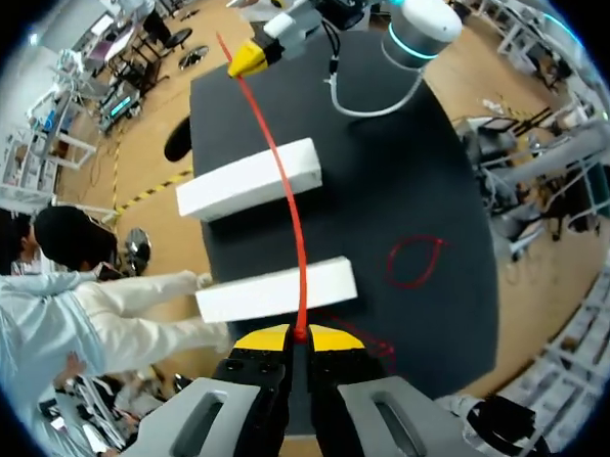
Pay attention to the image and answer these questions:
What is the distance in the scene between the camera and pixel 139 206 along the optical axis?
1.397 meters

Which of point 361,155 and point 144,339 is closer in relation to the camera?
point 361,155

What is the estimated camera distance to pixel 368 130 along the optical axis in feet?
1.494

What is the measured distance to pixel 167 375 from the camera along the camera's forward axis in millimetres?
1288

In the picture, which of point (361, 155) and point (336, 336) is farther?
point (361, 155)

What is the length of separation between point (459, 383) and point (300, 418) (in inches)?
17.73

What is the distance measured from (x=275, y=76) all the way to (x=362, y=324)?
2.209ft

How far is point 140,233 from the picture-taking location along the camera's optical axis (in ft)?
4.428

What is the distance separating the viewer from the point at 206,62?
1.485 metres

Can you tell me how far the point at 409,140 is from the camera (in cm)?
44.2

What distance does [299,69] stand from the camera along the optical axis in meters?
0.493

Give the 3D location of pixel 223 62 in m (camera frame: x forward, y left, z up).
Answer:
(1.460, 0.742, 1.538)

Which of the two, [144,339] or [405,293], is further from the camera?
[144,339]

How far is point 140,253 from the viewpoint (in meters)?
1.327

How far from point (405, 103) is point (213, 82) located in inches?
22.41

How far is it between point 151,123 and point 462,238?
7.615 feet

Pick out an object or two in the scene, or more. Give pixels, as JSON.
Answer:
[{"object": "straight red tape", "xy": [282, 176]}]

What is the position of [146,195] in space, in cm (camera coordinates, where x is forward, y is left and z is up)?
(139.6, 127.2, 27.3)
